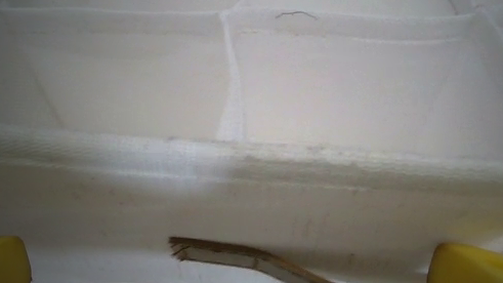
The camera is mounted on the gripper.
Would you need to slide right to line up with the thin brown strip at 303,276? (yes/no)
Yes

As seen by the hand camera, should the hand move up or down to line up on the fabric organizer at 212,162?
Up

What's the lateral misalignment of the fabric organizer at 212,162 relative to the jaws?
Left 0.003 m

